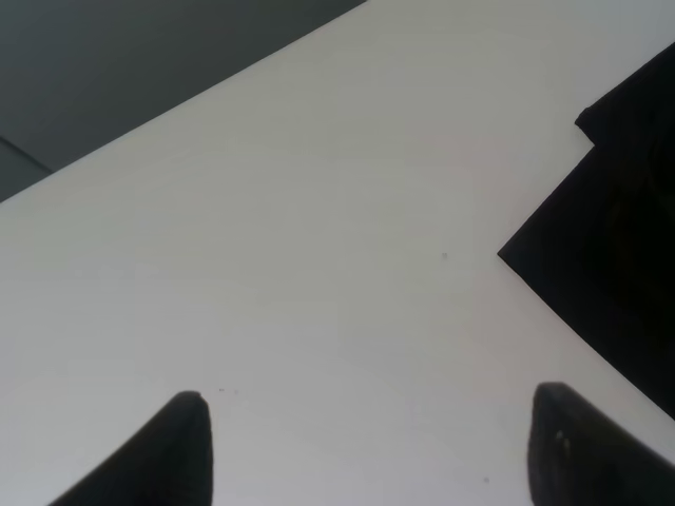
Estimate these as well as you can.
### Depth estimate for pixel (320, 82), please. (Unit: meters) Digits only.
0.420

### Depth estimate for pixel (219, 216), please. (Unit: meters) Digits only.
0.406

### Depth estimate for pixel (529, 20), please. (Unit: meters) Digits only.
0.410

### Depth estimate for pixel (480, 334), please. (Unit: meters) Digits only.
0.366

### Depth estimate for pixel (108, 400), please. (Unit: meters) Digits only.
0.386

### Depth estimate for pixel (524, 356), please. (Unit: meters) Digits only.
0.360

